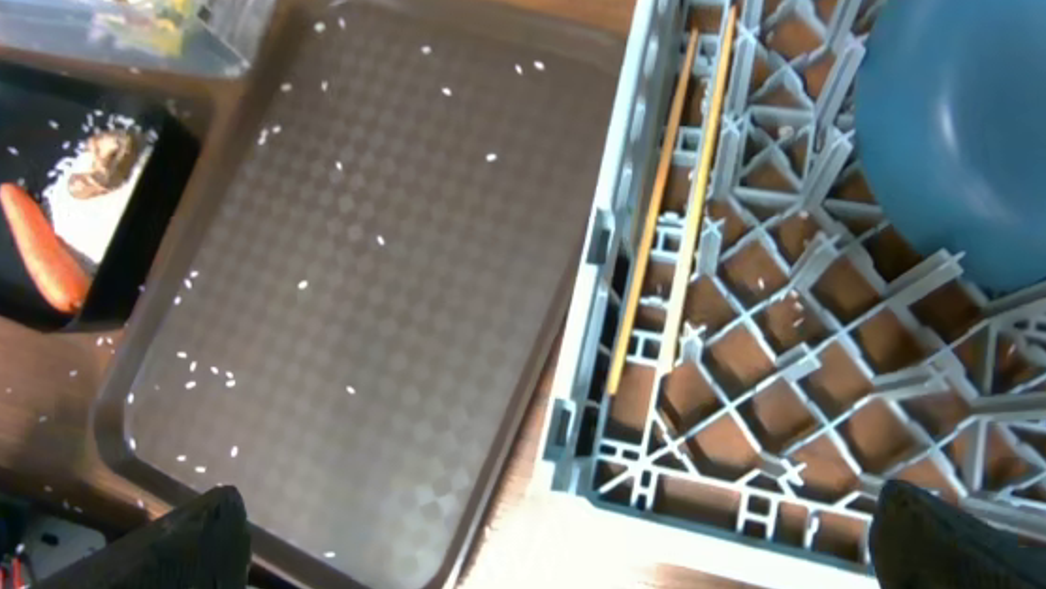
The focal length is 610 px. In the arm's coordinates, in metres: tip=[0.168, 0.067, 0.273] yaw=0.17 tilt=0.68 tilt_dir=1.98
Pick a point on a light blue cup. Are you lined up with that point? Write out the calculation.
Light blue cup: at (1011, 95)
Where the gripper would land if lowered vertically: (651, 475)
Gap right in the image ≈ 0.165 m
Gap up in the image ≈ 0.164 m
Image right, in the arm's axes = (cos(yaw), sin(yaw)) = (cos(0.17), sin(0.17)) = (0.986, 0.169)
Image up, in the arm's axes = (-sin(yaw), cos(yaw)) = (-0.169, 0.986)
Move = gap right × image right + gap up × image up = 0.165 × (0.986, 0.169) + 0.164 × (-0.169, 0.986) = (0.135, 0.190) m
Goal = tip + move = (0.168, 0.067) + (0.135, 0.190) = (0.303, 0.257) m
Distance to move = √(0.135² + 0.190²) = 0.233 m
Lined up (within 0.02 m)? 0.233 ≥ 0.02, so no
